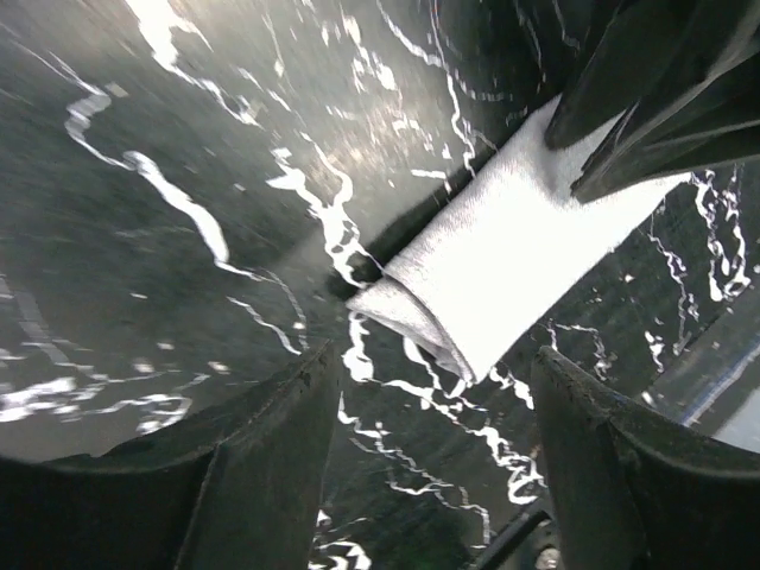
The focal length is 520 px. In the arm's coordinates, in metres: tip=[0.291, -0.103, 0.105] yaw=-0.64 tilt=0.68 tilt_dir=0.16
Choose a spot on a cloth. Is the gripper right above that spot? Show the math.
Cloth: at (512, 242)
Going straight down, the gripper lands at: (330, 255)
Offset right in the picture ≈ 0.077 m
Offset up in the picture ≈ 0.002 m
Picture right, in the arm's axes = (cos(yaw), sin(yaw)) = (cos(-0.64), sin(-0.64)) = (0.802, -0.597)
Picture up, in the arm's axes = (-sin(yaw), cos(yaw)) = (0.597, 0.802)
Move = offset right * picture right + offset up * picture up = 0.077 * (0.802, -0.597) + 0.002 * (0.597, 0.802) = (0.063, -0.044) m
Goal = tip + move = (0.291, -0.103) + (0.063, -0.044) = (0.354, -0.147) m
Length of the move = sqrt(0.063^2 + (-0.044)^2) = 0.077 m
Lined up (within 0.02 m)? 0.077 >= 0.02, so no
